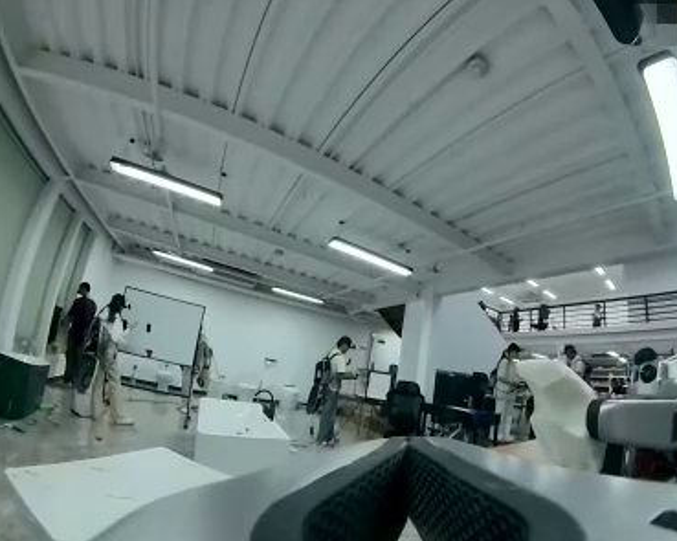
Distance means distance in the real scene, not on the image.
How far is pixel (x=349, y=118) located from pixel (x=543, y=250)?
About 2.91 m

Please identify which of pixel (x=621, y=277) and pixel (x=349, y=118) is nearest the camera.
Pixel (x=349, y=118)

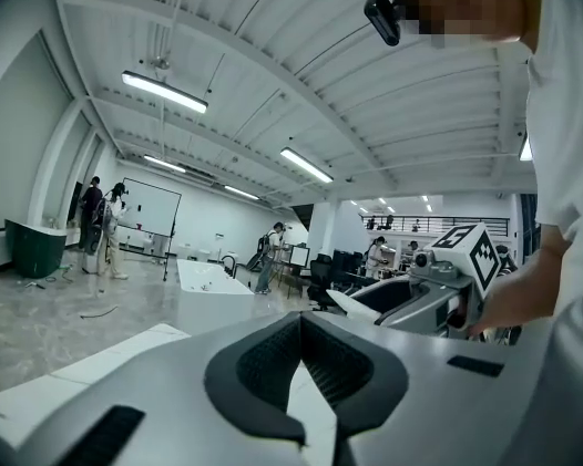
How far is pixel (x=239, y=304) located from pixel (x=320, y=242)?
About 3.23 m

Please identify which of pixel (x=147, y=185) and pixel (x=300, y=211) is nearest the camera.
Pixel (x=147, y=185)

